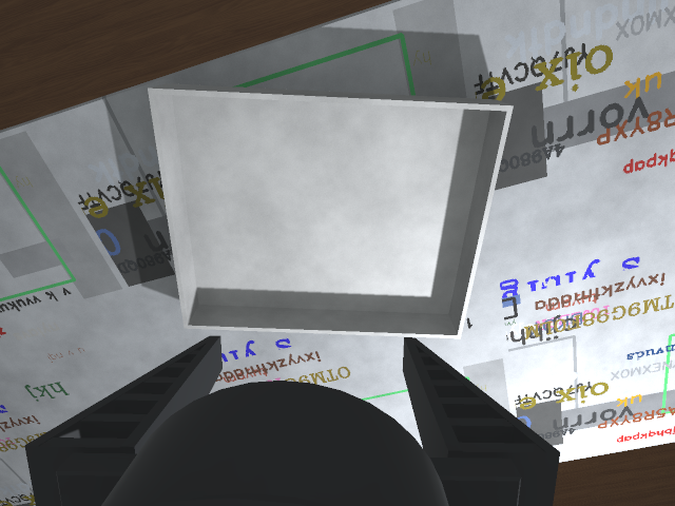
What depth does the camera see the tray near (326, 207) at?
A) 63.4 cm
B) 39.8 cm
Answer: B
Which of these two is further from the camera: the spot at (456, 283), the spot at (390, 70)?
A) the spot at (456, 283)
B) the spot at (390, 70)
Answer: A
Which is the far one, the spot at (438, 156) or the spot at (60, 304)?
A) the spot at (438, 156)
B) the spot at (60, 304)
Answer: B
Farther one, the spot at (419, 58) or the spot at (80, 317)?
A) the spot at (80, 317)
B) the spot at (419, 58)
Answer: A
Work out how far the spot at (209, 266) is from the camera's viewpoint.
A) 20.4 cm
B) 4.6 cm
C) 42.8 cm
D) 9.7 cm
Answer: C
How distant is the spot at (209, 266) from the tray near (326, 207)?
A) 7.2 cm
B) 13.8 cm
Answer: B
